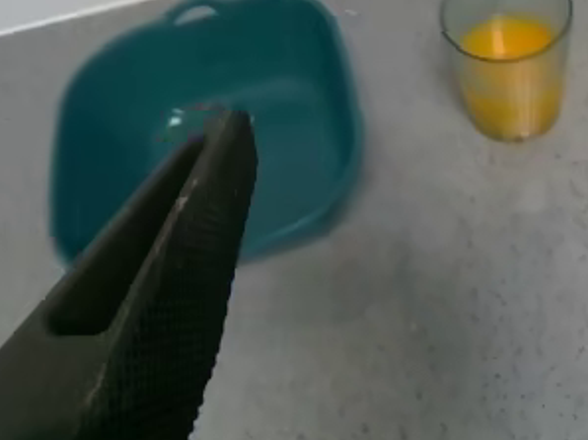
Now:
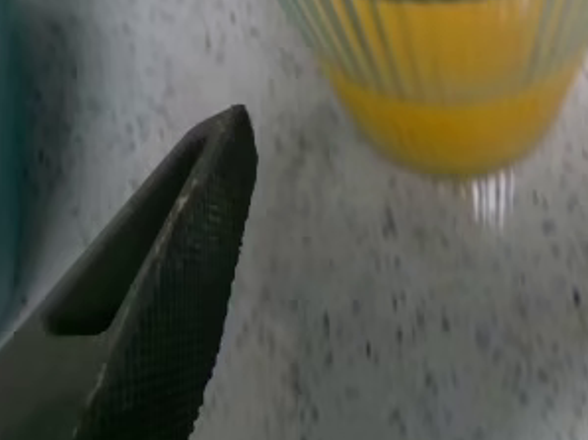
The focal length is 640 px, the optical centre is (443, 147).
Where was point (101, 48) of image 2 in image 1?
[360, 105]
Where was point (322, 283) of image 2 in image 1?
[468, 185]
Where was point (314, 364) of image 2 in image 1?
[468, 213]
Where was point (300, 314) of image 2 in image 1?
[460, 196]
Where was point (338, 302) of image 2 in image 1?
[475, 191]
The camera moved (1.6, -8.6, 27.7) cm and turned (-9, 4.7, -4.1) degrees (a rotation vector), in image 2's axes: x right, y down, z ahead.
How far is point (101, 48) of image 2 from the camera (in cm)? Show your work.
Match in image 1: (360, 105)
Lens distortion: small
Without the rotation = (360, 105) rotated by (9, -4.7, 4.1) degrees = (310, -7)
Disparity in x = 310 - 101 = 209 px
Pixels from centre = 310 - 443 = -133 px
Depth = (focal length × move right - pixels from centre × move ahead) / disparity = (640 × 1.6 - (-133) × 27.7) / 209 = (1024 - (-3684.1)) / 209 = 4708.1 / 209 = 22.5 cm
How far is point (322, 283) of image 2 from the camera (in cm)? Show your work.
Match in image 1: (468, 185)
Lens distortion: small
Without the rotation = (468, 185) rotated by (9, -4.7, 4.1) degrees = (416, 84)
Disparity in y = 84 - 283 = -199 px
Pixels from centre = 84 - 147 = -63 px
Depth = (focal length × move down - pixels from centre × move ahead) / disparity = (640 × (-8.6) - (-63) × 27.7) / (-199) = (-5504 - (-1745.1)) / (-199) = -3758.9 / (-199) = 18.9 cm
